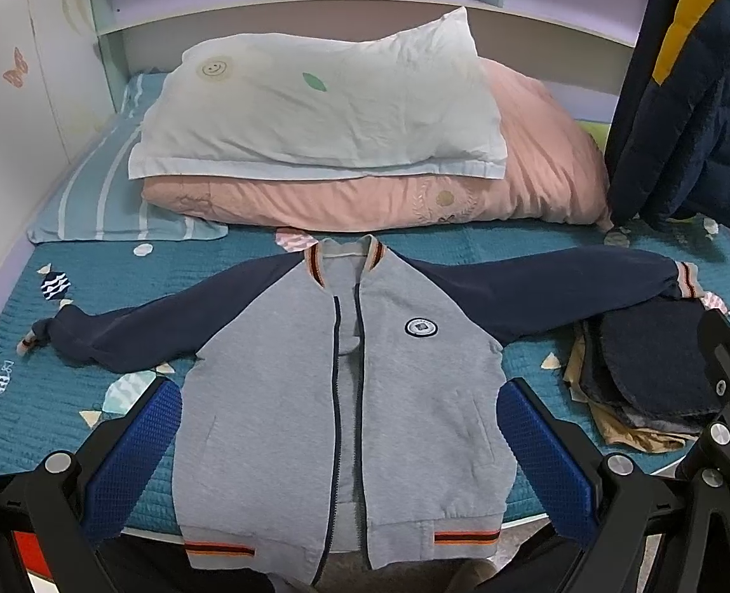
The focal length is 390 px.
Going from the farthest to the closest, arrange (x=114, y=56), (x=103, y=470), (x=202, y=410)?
(x=114, y=56) > (x=202, y=410) > (x=103, y=470)

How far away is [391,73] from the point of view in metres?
0.680

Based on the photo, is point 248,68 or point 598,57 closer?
point 248,68

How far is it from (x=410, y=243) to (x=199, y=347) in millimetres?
436

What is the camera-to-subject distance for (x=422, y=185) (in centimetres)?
70.9

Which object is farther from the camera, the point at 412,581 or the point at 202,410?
the point at 412,581

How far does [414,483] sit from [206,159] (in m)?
0.628

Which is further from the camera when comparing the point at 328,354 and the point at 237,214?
the point at 237,214

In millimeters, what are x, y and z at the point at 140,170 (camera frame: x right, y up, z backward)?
(-412, 228, -603)

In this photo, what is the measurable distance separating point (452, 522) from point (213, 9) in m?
1.245

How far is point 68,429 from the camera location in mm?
443

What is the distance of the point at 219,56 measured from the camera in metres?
0.660

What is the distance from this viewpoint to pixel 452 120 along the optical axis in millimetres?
648

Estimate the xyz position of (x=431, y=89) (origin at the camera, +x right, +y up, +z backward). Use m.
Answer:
(0.133, 0.391, -0.664)

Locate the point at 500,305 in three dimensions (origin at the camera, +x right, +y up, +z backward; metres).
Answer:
(0.226, -0.016, -0.624)

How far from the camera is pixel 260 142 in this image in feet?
2.125

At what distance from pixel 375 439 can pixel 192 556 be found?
0.283 meters

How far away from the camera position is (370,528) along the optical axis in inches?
16.23

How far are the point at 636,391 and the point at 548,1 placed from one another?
45.71 inches

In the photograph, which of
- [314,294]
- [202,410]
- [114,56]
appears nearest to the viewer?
[202,410]

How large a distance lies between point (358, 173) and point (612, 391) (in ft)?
1.878

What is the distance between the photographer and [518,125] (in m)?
0.685

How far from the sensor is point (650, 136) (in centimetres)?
53.0
